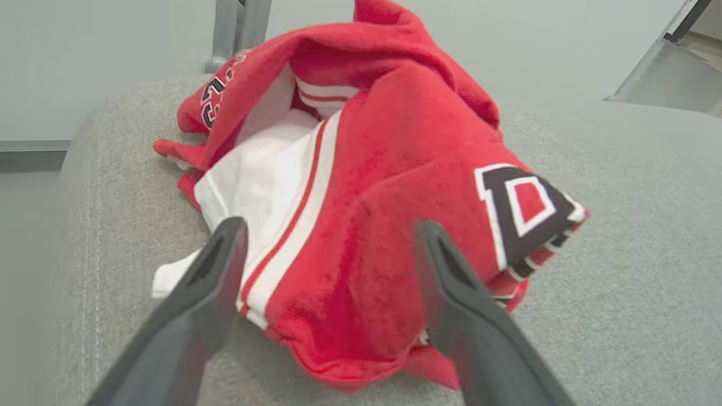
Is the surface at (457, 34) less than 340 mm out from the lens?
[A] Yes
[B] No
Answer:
[B] No
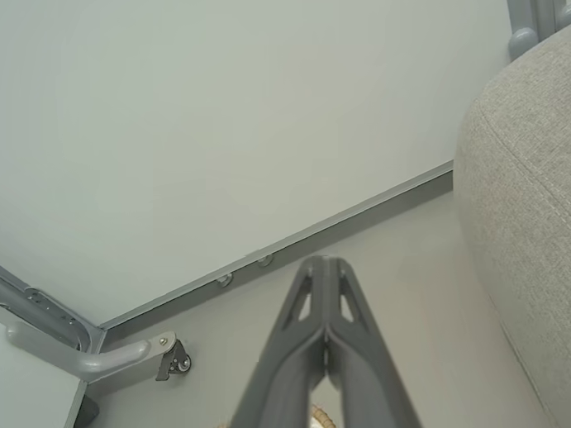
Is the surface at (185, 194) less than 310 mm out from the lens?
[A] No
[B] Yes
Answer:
[A] No
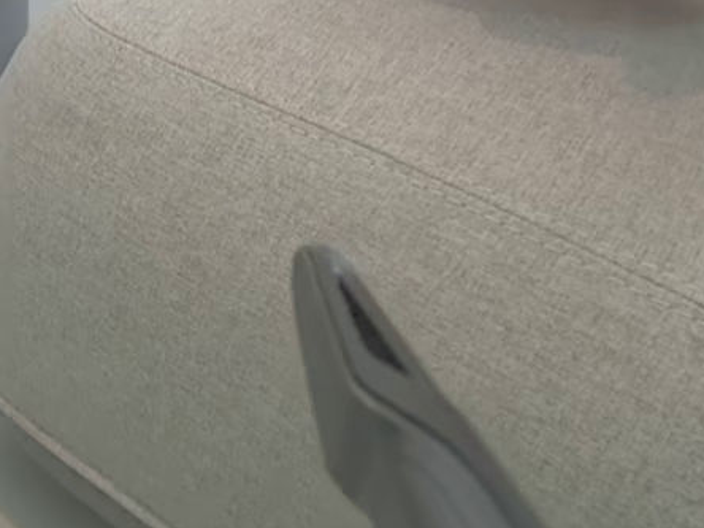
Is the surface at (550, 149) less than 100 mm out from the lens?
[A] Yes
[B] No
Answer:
[B] No
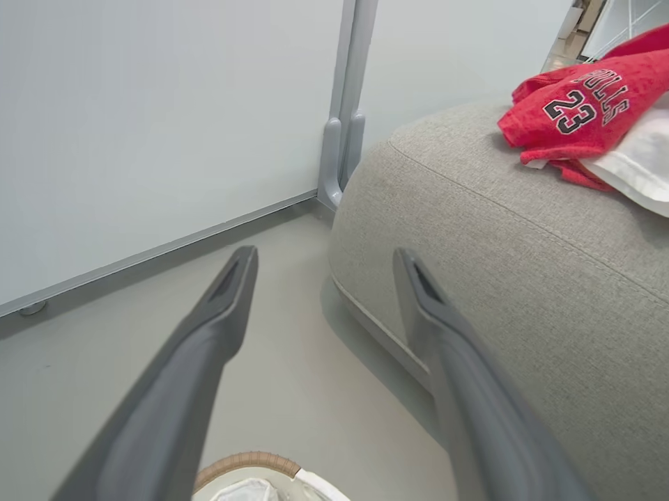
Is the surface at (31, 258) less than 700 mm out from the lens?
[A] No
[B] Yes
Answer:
[B] Yes
